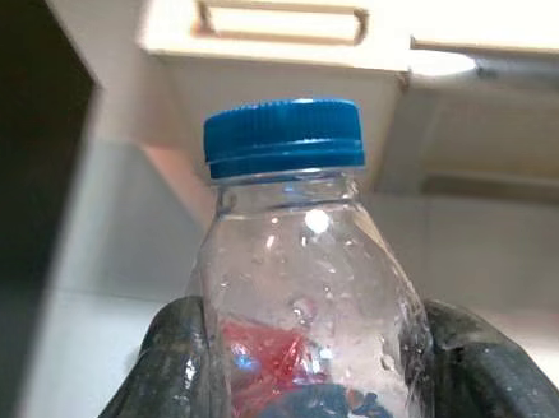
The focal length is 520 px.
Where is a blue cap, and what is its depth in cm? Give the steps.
Pixel: (285, 134)
Opposite edges: (202, 144), (361, 129)
Apparent size = √((361 - 202)² + (144 - 129)²) = 160 px
True size ≈ 2.7 cm
Distance = focal length × true size / apparent size = 520 × 2.7 / 160 = 8.8 cm
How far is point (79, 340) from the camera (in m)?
0.84
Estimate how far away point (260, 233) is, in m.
0.09
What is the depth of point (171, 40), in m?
0.56
